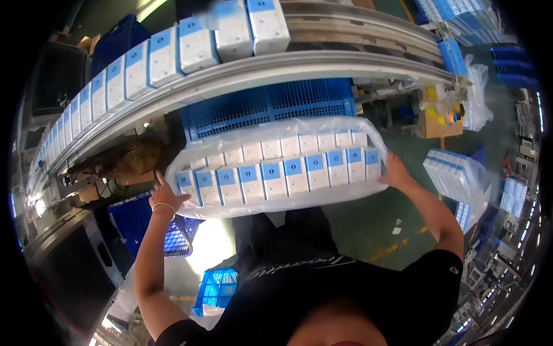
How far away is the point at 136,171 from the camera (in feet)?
2.44

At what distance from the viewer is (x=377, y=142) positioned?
1.677 feet

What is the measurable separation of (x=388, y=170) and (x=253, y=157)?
440mm

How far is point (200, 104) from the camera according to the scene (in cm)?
67.2

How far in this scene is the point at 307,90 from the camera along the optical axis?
714 millimetres

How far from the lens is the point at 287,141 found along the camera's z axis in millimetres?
588

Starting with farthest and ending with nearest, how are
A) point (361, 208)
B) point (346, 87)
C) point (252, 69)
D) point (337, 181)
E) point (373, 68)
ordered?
point (361, 208), point (346, 87), point (337, 181), point (373, 68), point (252, 69)

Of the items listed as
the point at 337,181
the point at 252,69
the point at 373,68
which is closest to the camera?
the point at 252,69

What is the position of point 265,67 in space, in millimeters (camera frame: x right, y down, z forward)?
(-37, -233, 333)

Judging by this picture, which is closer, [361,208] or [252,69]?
[252,69]

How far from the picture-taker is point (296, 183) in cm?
52.6

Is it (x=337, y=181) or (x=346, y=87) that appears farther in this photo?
(x=346, y=87)

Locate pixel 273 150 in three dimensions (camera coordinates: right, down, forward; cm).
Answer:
(-3.1, -7.9, 58.8)

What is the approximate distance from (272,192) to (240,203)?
105 mm

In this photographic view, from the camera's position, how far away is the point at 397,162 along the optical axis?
0.47 metres

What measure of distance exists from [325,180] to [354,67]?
1.106 ft

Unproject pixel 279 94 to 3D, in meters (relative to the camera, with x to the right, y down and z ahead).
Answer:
(-0.012, -0.347, 0.716)

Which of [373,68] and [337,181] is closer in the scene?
[373,68]

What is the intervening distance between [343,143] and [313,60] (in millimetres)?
343

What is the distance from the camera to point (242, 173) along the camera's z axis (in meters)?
0.50

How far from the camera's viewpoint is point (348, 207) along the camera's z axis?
64.12 inches

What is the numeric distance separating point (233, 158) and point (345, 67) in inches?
17.26

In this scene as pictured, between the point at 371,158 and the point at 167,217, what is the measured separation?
61.6 centimetres
